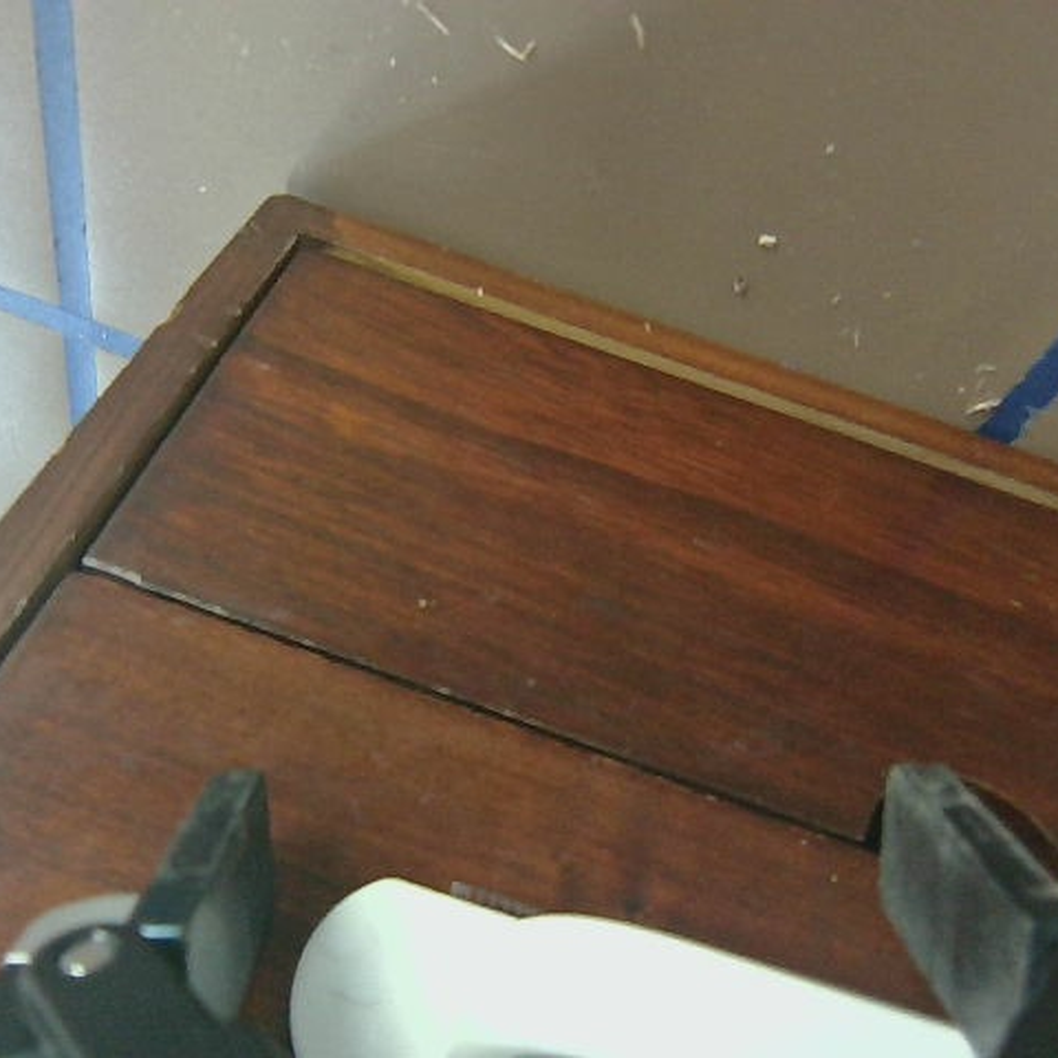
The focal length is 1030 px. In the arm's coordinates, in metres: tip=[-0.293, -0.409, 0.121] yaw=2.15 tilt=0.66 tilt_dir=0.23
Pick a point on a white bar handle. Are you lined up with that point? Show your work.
White bar handle: pixel (596, 995)
Spot straight below the gripper: (696, 311)
Offset right in the image ≈ 0.010 m, after correcting for the viewing angle (in raw pixels, the point is left of the landing spot)
Offset up in the image ≈ -0.011 m
Image right, in the arm's axes = (cos(yaw), sin(yaw)) = (cos(2.15), sin(2.15)) = (-0.547, 0.837)
Image up, in the arm's axes = (-sin(yaw), cos(yaw)) = (-0.837, -0.547)
Move = offset right · image right + offset up · image up = 0.010 · (-0.547, 0.837) + (-0.011) · (-0.837, -0.547) = (0.004, 0.014) m
Goal = tip + move = (-0.293, -0.409) + (0.004, 0.014) = (-0.289, -0.395) m
Distance to move = √(0.004² + 0.014²) = 0.015 m
Lined up (within 0.02 m)? 0.015 < 0.02, so yes
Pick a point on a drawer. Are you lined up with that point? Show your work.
Drawer: pixel (177, 728)
Spot straight below the gripper: (696, 311)
Offset right in the image ≈ -0.060 m
Offset up in the image ≈ 0.008 m, after correcting for the viewing angle (in raw pixels, the point is below the landing spot)
Image right, in the arm's axes = (cos(yaw), sin(yaw)) = (cos(2.15), sin(2.15)) = (-0.547, 0.837)
Image up, in the arm's axes = (-sin(yaw), cos(yaw)) = (-0.837, -0.547)
Move = offset right · image right + offset up · image up = -0.060 · (-0.547, 0.837) + 0.008 · (-0.837, -0.547) = (0.026, -0.055) m
Goal = tip + move = (-0.293, -0.409) + (0.026, -0.055) = (-0.267, -0.464) m
Distance to move = √(0.026² + (-0.055)²) = 0.061 m
Lined up (within 0.02 m)? 0.061 ≥ 0.02, so no
